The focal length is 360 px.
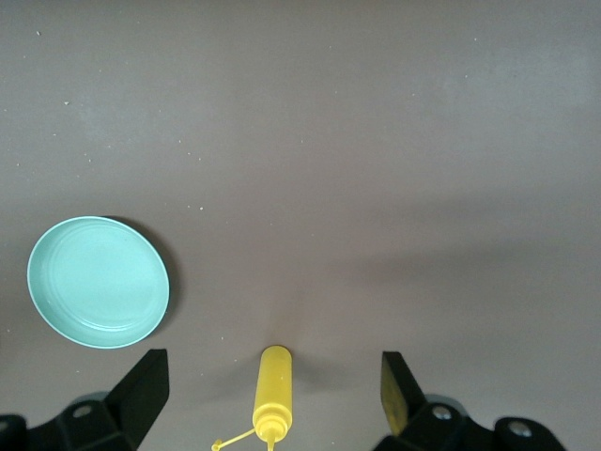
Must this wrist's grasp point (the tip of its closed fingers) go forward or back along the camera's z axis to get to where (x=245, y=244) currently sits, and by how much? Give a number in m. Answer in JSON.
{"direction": "forward", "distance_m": 0.362}

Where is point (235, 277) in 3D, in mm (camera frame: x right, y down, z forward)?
(-100, 75, 537)

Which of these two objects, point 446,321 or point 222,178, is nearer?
point 222,178

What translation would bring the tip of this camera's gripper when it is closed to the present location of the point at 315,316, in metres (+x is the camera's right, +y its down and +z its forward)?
(0.029, 0.075, 0.386)

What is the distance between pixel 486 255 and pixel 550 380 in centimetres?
24.7

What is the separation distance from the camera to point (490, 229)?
20.57 inches

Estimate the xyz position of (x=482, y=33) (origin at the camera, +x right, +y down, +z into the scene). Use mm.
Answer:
(233, -251, 467)

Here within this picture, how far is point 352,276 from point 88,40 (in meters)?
0.475

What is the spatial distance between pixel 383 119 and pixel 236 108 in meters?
0.198

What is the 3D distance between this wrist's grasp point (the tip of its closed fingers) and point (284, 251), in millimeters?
365

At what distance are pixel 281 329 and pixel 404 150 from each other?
0.318 meters

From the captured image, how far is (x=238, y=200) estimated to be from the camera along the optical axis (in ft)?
1.677

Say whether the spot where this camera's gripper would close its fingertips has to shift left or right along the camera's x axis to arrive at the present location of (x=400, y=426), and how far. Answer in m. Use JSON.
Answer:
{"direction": "right", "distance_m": 0.043}

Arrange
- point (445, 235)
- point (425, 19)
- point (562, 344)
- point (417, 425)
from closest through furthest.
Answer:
1. point (417, 425)
2. point (425, 19)
3. point (445, 235)
4. point (562, 344)

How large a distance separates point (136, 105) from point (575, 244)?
65.2cm

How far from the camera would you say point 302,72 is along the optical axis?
1.559 feet

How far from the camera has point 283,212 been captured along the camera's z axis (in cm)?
51.5

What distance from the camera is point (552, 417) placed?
0.594m

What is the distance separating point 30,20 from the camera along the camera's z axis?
18.08 inches

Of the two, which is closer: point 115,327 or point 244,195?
point 244,195

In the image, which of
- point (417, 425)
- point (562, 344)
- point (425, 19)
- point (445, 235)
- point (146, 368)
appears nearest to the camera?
point (417, 425)

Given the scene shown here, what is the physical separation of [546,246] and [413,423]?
0.538m

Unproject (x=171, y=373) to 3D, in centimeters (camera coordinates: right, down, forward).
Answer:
(-20.9, 23.2, 57.3)

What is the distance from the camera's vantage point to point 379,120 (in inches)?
19.26

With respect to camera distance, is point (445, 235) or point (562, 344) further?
point (562, 344)

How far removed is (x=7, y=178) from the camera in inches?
19.85

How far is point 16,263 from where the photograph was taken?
532 millimetres
